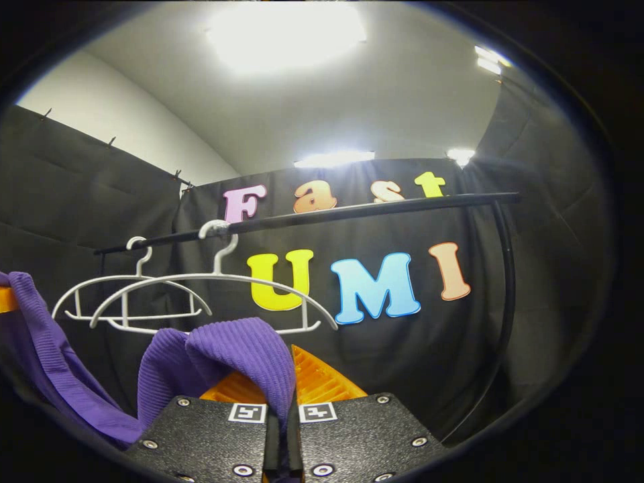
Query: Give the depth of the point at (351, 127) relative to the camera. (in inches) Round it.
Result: 90 in
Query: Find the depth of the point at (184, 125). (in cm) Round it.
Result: 163 cm
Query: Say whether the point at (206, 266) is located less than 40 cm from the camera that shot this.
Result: no
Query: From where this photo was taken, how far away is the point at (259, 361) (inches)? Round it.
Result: 4 in
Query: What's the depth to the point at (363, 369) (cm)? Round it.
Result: 71 cm
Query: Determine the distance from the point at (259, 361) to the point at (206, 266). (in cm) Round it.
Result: 109 cm
